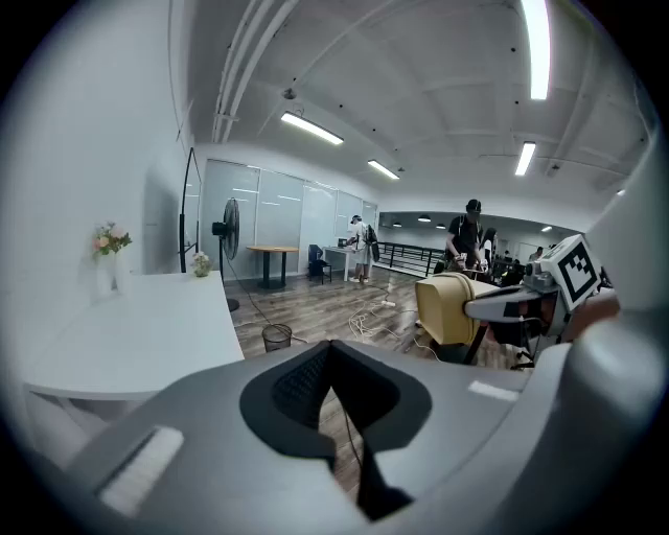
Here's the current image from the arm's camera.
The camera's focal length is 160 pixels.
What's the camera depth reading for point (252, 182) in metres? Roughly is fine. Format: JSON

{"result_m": 2.9}

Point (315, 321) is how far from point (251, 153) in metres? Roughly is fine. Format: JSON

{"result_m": 3.5}

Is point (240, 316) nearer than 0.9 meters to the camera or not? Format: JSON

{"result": false}

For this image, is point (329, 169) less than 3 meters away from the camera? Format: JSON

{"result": false}

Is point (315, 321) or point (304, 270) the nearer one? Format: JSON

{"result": "point (315, 321)"}

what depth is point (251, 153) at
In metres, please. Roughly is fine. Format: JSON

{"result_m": 2.7}

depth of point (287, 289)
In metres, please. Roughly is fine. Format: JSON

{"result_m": 2.9}

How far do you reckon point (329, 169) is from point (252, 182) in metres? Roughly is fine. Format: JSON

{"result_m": 2.2}

